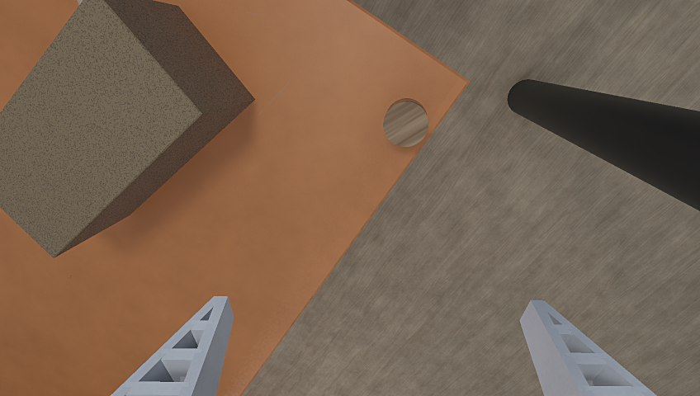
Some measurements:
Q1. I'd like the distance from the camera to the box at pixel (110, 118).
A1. 0.240 metres

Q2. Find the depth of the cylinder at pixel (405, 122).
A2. 0.274 metres

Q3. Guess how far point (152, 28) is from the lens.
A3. 0.240 metres

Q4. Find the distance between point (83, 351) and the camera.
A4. 0.451 metres

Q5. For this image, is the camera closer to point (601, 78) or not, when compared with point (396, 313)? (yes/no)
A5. Yes

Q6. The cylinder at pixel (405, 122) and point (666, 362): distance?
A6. 1.452 metres

